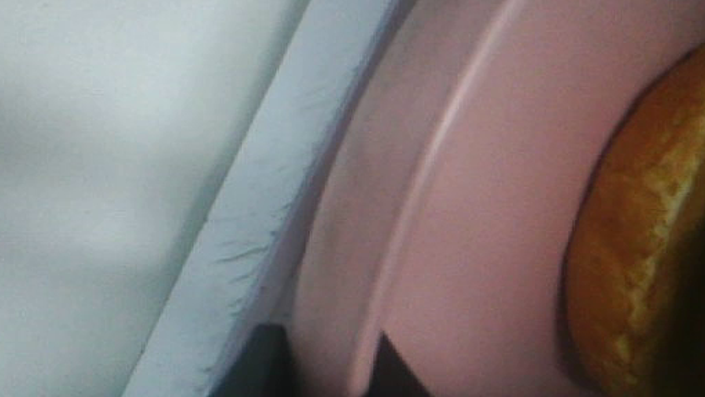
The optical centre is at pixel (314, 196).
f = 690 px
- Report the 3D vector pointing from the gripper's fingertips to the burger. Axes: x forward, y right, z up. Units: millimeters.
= (31, 72, 19)
